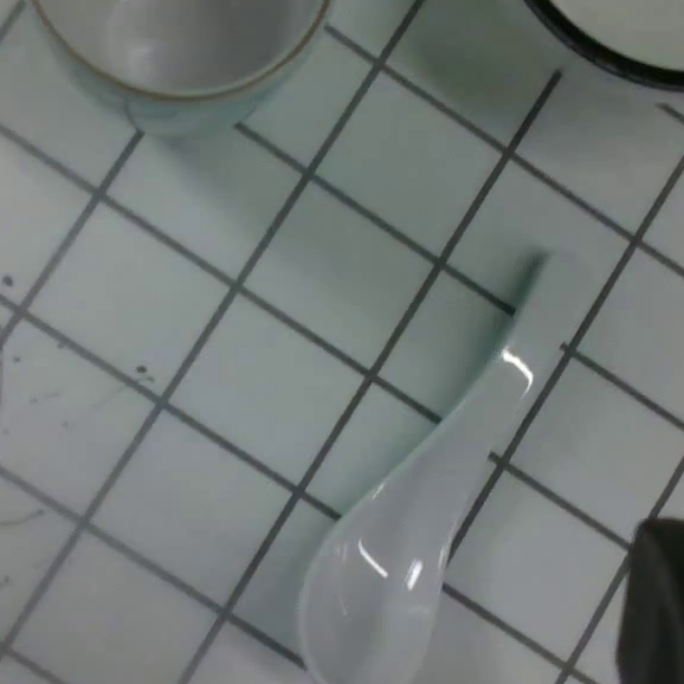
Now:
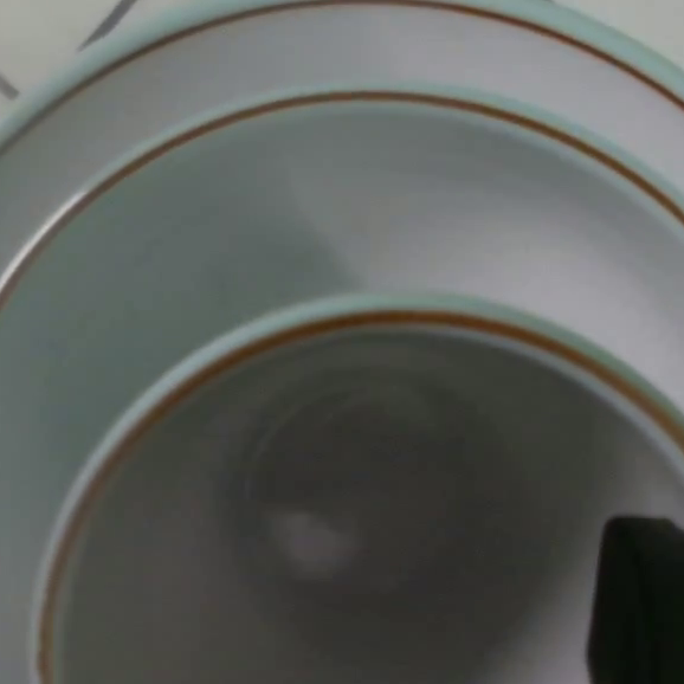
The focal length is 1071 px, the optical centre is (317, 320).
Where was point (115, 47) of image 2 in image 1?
out of view
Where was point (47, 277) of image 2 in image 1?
out of view
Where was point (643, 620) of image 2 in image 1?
on the gripper
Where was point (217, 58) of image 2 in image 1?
out of view
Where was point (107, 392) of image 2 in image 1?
out of view
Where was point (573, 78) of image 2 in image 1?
out of view
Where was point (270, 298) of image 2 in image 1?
out of view
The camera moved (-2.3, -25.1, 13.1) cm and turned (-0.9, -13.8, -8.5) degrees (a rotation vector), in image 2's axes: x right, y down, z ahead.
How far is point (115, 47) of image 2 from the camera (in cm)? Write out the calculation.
Match in image 1: out of view, so can't triangulate
Depth by eye ≈ 19.1 cm
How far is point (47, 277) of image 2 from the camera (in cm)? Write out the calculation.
Match in image 1: out of view, so can't triangulate
Depth by eye ≈ 16.1 cm
